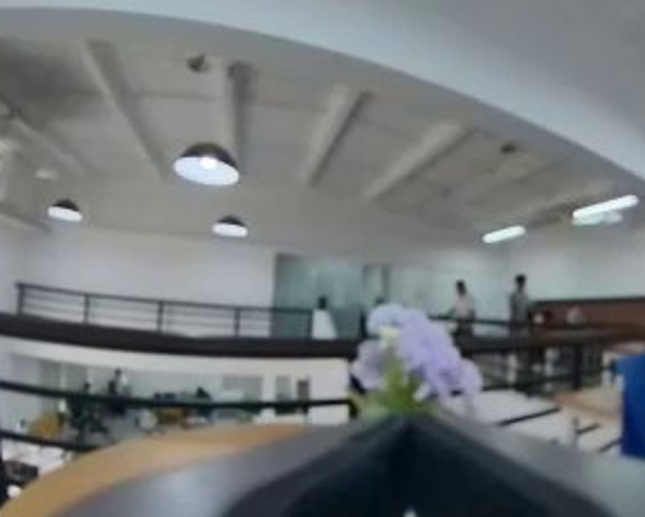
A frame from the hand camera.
**Question:** what is distance of the spot at pixel (392, 73) to the camera
(in metres)
**Answer:** 1.39 m

**Question:** Please compare the spot at pixel (160, 16) and the spot at pixel (529, 95) and say which is nearer to the camera.
**Answer:** The spot at pixel (160, 16)

**Question:** need distance the spot at pixel (335, 16) to the spot at pixel (392, 73)
(in metres)
**Answer:** 0.37 m

**Question:** how far the spot at pixel (504, 104) from the spot at pixel (216, 23)
(in metres)
**Answer:** 1.42 m

**Question:** The spot at pixel (504, 104) — depth, in metres?
**Answer:** 1.49 m

**Question:** Along the viewing direction, how far away is the spot at pixel (216, 23), in metres?
**Answer:** 1.21 m

